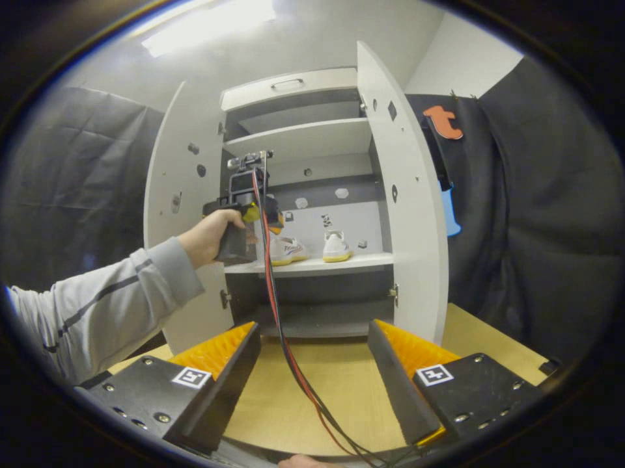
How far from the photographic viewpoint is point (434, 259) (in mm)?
242

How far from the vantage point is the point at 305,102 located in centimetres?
60.7

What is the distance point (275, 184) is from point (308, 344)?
0.694 meters

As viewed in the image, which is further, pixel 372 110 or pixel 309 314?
pixel 309 314

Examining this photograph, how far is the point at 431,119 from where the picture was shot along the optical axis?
0.862 meters

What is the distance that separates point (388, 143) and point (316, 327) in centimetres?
59.3

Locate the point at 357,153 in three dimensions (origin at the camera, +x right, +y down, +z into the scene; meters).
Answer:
(0.178, -0.368, 0.769)

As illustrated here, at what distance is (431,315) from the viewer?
0.240 m

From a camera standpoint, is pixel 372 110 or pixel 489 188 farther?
pixel 489 188

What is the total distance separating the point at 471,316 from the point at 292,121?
1202 mm

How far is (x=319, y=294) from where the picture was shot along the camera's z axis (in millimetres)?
768

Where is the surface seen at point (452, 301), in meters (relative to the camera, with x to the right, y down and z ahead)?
(0.737, 0.400, 0.862)

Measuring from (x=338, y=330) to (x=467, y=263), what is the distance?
79.3cm

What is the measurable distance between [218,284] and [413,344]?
0.528 meters

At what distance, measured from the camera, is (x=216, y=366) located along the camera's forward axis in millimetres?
77

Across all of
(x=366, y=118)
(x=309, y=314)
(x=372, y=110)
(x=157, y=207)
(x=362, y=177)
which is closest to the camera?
(x=157, y=207)

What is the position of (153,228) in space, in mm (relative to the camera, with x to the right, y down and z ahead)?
(-303, -14, 315)

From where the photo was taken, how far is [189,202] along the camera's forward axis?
16.98 inches

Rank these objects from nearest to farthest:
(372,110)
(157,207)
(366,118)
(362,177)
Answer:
(157,207), (372,110), (366,118), (362,177)

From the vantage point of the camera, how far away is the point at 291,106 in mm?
629

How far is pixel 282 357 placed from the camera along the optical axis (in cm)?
51.7

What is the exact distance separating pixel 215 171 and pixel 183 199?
0.183 meters

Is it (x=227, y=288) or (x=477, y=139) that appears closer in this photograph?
(x=227, y=288)
